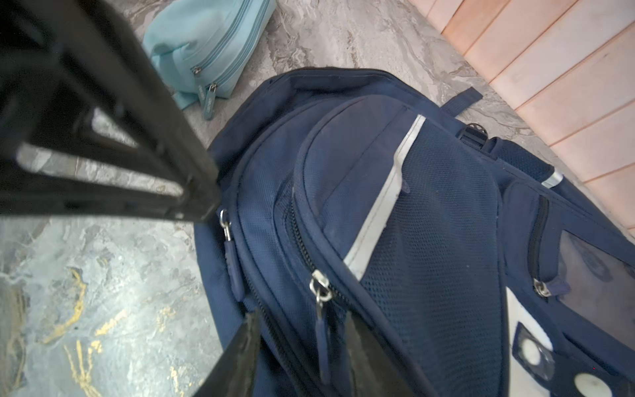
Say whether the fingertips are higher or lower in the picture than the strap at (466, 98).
Lower.
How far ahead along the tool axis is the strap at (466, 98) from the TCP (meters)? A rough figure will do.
0.32 m.
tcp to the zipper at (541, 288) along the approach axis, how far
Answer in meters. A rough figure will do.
0.07 m.
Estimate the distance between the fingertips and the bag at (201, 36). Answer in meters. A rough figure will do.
0.28 m.
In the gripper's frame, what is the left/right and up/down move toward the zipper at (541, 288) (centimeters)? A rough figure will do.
20 cm to the right and 6 cm down.
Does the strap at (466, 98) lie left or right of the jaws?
Right.
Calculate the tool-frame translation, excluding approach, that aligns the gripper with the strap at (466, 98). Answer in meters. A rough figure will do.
0.27 m to the right and 0.06 m up.
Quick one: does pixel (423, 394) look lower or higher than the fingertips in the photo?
Lower.
